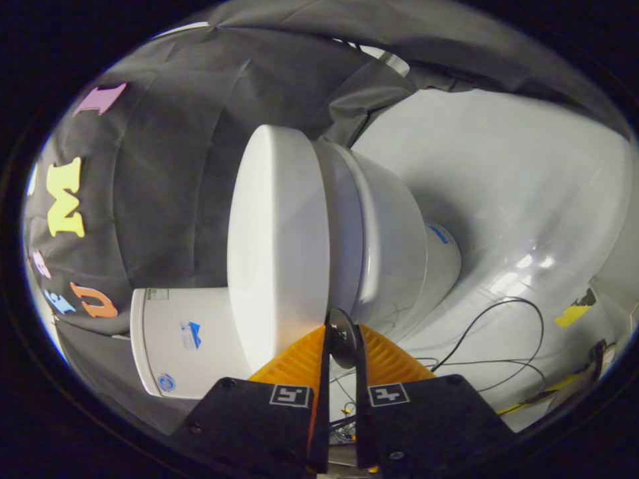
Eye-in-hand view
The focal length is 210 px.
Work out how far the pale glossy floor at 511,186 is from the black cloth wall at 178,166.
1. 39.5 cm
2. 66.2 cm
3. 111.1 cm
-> 3
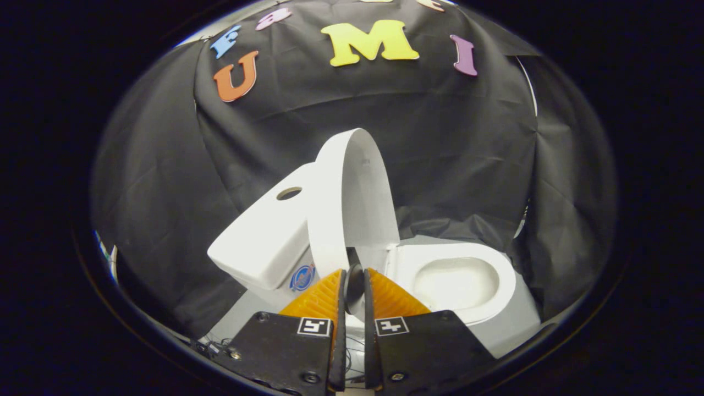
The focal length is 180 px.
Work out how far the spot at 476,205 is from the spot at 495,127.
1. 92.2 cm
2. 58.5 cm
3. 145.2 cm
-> 2
